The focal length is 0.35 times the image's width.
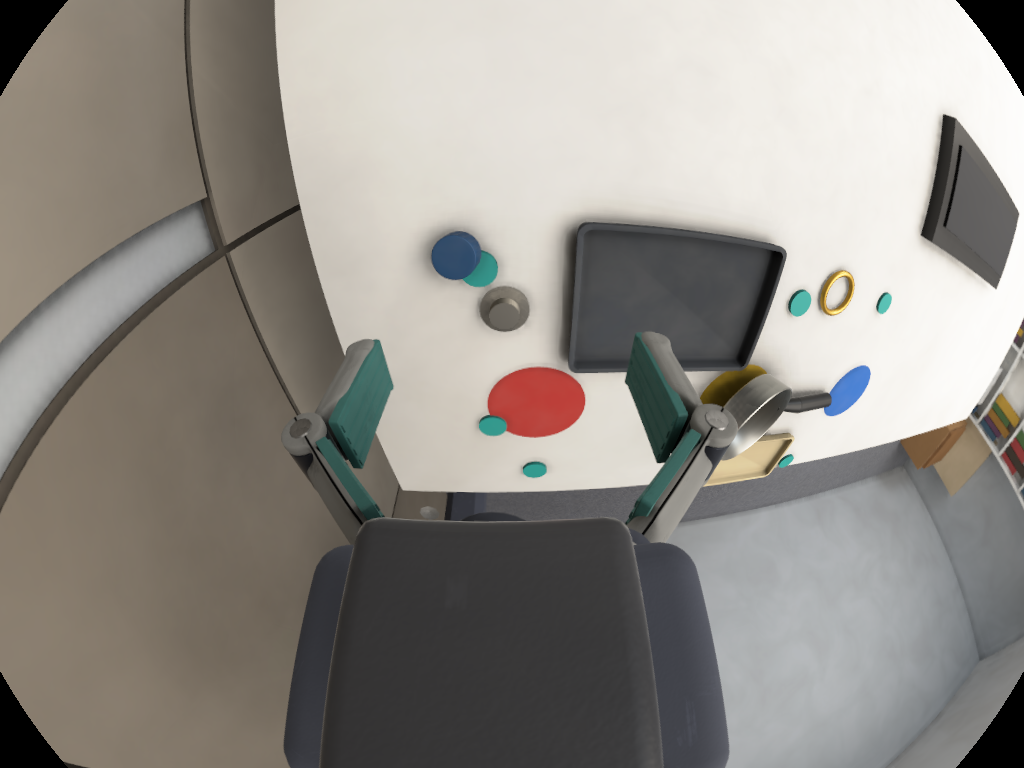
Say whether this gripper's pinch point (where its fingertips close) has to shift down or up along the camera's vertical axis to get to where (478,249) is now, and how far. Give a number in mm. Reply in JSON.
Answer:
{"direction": "up", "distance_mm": 94}

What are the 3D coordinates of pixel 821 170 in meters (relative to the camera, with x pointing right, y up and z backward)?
(0.288, 0.199, -0.195)

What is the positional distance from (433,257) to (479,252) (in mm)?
36

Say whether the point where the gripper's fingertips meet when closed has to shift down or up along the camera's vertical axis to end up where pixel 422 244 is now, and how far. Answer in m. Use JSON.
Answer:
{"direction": "up", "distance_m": 0.104}

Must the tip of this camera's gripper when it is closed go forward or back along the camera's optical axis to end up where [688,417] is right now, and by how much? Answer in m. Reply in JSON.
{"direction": "back", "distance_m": 0.036}

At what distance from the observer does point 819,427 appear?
1.413 feet

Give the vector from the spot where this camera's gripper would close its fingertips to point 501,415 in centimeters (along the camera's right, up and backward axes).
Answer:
(-1.0, -4.5, -26.0)

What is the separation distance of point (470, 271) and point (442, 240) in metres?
0.032

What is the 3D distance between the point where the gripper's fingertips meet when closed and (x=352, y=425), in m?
0.063

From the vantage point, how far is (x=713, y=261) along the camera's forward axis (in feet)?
0.881

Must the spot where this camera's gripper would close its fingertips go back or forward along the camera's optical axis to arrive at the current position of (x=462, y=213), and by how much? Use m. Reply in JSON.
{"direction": "forward", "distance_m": 0.116}

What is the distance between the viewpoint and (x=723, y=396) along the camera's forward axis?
0.379 m

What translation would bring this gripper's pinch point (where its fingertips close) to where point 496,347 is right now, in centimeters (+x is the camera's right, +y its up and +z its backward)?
(-1.3, 2.5, -20.1)

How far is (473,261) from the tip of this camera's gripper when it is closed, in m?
0.147

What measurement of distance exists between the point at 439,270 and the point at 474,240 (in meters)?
0.036

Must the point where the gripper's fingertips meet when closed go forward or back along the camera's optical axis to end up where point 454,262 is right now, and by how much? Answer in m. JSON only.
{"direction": "forward", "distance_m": 0.121}

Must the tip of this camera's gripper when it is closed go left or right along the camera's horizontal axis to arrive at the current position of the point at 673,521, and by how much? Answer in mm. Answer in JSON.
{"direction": "right", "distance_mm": 42}

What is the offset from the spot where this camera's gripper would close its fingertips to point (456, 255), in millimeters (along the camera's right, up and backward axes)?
(-40, 87, -117)

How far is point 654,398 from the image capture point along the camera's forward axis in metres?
0.111

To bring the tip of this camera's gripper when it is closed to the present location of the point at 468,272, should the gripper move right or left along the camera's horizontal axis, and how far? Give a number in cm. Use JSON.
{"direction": "left", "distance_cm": 3.2}
